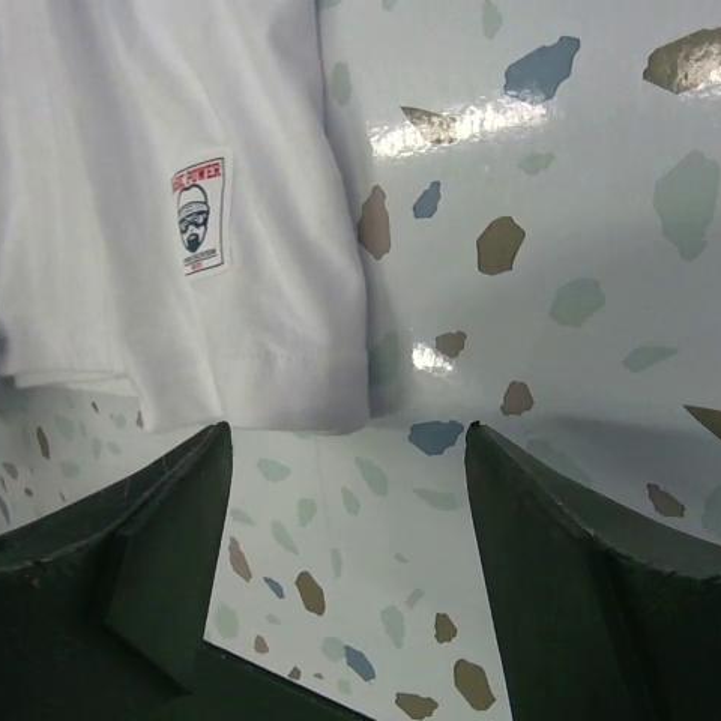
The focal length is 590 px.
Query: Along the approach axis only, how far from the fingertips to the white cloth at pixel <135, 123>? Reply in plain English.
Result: Ignoring sideways offset, the white cloth is ahead of the fingertips along the gripper's axis by 136 millimeters.
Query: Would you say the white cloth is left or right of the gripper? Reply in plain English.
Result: To center on the white cloth, the arm must translate left.
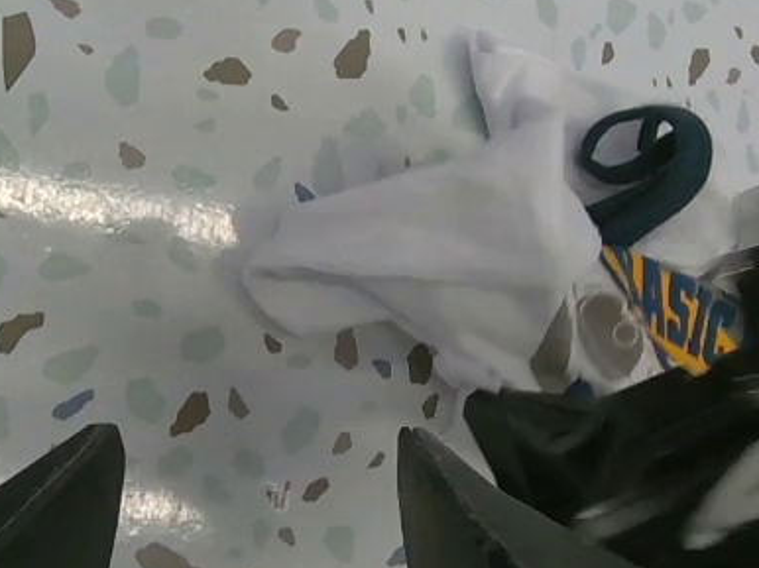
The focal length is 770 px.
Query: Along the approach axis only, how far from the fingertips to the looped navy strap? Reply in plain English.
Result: Ignoring sideways offset, the looped navy strap is ahead of the fingertips along the gripper's axis by 171 millimeters.
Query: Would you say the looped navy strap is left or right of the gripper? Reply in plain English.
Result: To center on the looped navy strap, the arm must translate right.
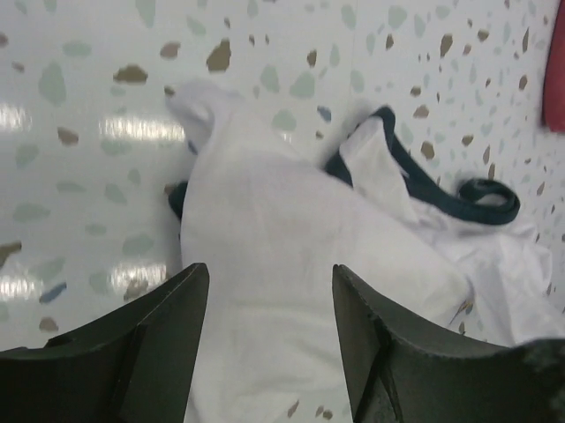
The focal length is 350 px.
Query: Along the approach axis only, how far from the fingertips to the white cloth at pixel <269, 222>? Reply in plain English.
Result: Ignoring sideways offset, the white cloth at pixel <269, 222> is ahead of the fingertips along the gripper's axis by 78 millimeters.
